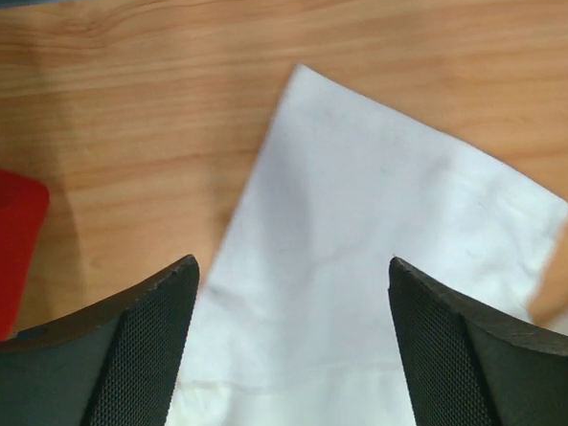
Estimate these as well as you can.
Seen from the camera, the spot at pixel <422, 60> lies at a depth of 21.2 cm.
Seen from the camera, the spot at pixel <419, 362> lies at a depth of 11.3 cm.
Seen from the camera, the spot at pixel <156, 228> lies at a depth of 22.5 cm.
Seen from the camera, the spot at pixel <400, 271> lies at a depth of 13.5 cm.
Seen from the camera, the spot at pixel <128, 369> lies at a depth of 9.1 cm.
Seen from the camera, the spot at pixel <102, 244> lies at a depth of 22.6 cm.
